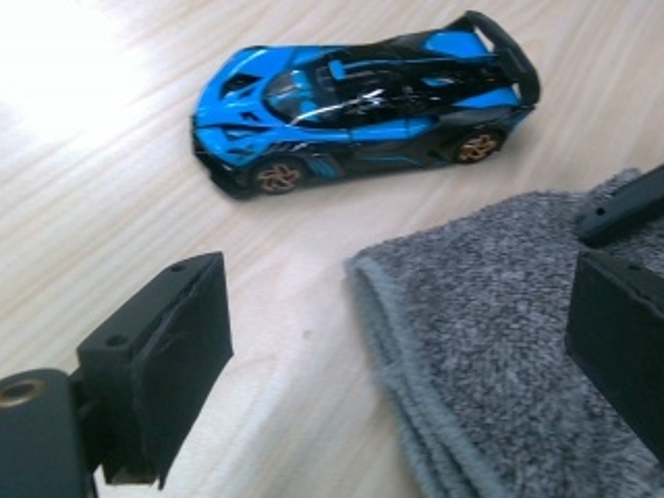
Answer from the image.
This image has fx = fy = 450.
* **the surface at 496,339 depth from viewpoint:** 14.8 cm
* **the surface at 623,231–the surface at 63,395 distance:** 18.3 cm
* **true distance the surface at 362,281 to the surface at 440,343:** 3.8 cm
